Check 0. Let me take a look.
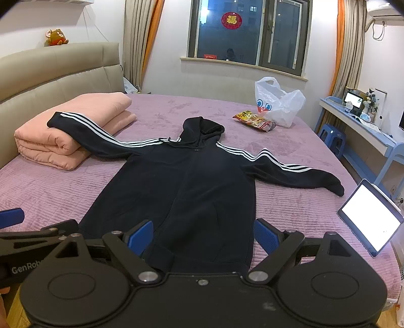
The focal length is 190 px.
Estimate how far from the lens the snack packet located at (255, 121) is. ~112.7 centimetres
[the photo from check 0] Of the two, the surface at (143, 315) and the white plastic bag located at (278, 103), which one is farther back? the white plastic bag located at (278, 103)
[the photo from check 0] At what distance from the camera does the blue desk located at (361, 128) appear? ~112.3 centimetres
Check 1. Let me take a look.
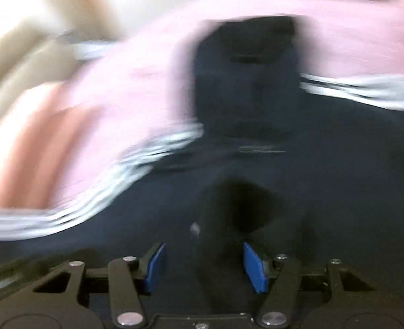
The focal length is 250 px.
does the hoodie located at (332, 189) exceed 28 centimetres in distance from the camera no
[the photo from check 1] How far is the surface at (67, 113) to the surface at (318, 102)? ~60.4 centimetres
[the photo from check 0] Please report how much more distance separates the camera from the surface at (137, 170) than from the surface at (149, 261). ~30.7 centimetres
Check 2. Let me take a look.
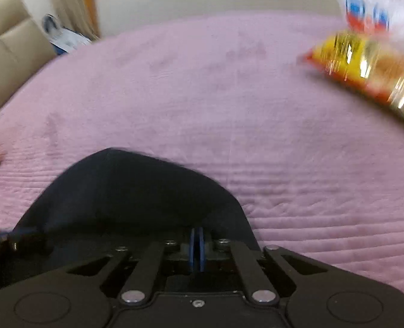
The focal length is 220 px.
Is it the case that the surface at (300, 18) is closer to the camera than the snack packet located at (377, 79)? no
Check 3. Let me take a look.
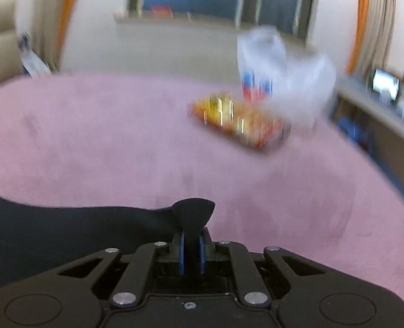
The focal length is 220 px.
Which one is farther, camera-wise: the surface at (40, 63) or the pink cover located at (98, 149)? the surface at (40, 63)
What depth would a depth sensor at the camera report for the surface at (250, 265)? ~7.6 centimetres
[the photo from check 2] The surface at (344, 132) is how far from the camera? ~22.9 centimetres
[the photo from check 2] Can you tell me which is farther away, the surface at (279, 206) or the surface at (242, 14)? the surface at (242, 14)
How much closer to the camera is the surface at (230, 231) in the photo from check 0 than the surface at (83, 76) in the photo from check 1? 68.3 centimetres
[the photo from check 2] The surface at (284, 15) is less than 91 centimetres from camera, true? yes
